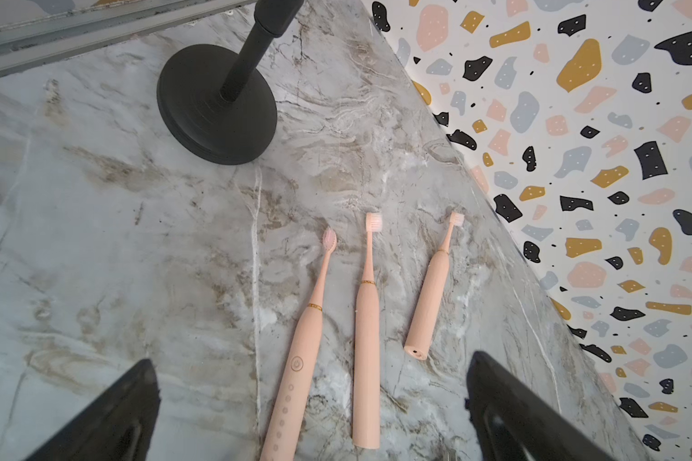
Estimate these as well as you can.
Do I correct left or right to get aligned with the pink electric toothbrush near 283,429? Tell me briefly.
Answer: Left, no doubt.
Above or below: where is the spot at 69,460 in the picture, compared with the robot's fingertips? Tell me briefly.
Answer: In the picture, the spot at 69,460 is below the robot's fingertips.
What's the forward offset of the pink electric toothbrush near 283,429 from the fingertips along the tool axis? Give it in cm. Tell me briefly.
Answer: Estimated 7.0 cm.
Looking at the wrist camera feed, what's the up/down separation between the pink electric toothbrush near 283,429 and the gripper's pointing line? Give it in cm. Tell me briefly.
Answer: Go 16.2 cm down.
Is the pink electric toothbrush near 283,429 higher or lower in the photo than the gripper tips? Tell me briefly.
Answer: The pink electric toothbrush near 283,429 is lower in the photo.
